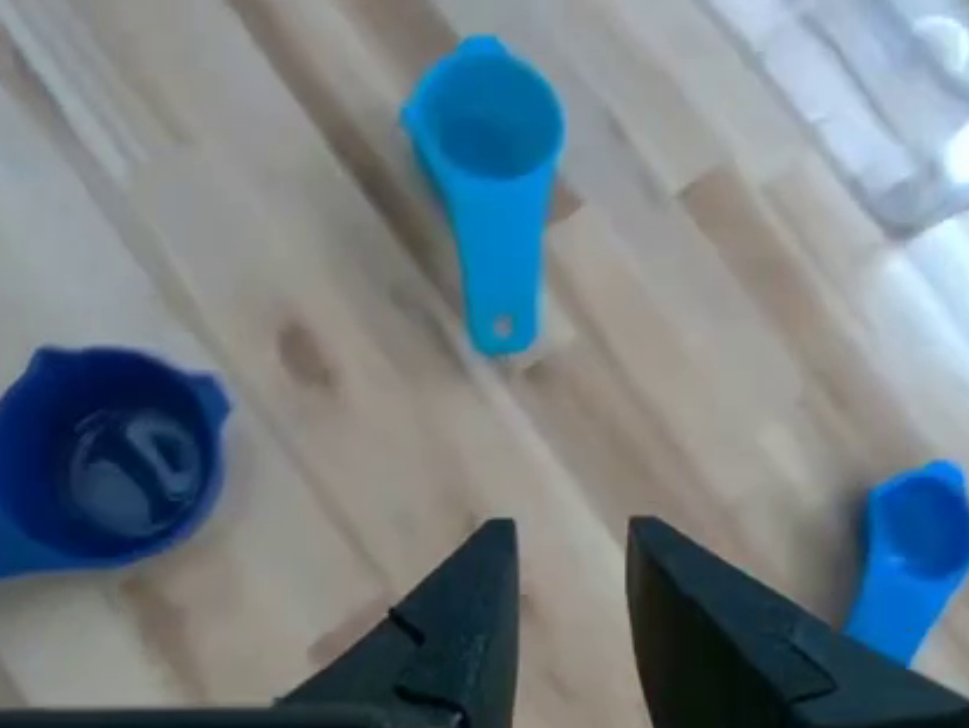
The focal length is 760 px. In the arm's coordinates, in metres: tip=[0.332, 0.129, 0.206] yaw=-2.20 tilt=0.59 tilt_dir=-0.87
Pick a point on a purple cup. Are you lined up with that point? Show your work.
Purple cup: pixel (108, 464)
Spot straight below the gripper: (450, 571)
Error right in the picture ≈ -0.134 m
Error up in the picture ≈ 0.038 m
Picture right, in the arm's axes = (cos(yaw), sin(yaw)) = (cos(-2.20), sin(-2.20)) = (-0.589, -0.808)
Picture up, in the arm's axes = (-sin(yaw), cos(yaw)) = (0.808, -0.589)
Move = error right · picture right + error up · picture up = -0.134 · (-0.589, -0.808) + 0.038 · (0.808, -0.589) = (0.110, 0.086) m
Target = tip + move = (0.332, 0.129) + (0.110, 0.086) = (0.442, 0.215) m
Distance to move = √(0.110² + 0.086²) = 0.140 m
Lined up (within 0.02 m)? 0.140 ≥ 0.02, so no
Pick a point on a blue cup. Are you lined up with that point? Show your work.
Blue cup: pixel (916, 546)
Spot straight below the gripper: (450, 571)
Error right in the picture ≈ 0.213 m
Error up in the picture ≈ 0.013 m
Picture right, in the arm's axes = (cos(yaw), sin(yaw)) = (cos(-2.20), sin(-2.20)) = (-0.589, -0.808)
Picture up, in the arm's axes = (-sin(yaw), cos(yaw)) = (0.808, -0.589)
Move = error right · picture right + error up · picture up = 0.213 · (-0.589, -0.808) + 0.013 · (0.808, -0.589) = (-0.115, -0.180) m
Target = tip + move = (0.332, 0.129) + (-0.115, -0.180) = (0.217, -0.051) m
Distance to move = √((-0.115)² + (-0.180)²) = 0.214 m
Lined up (within 0.02 m)? 0.214 ≥ 0.02, so no
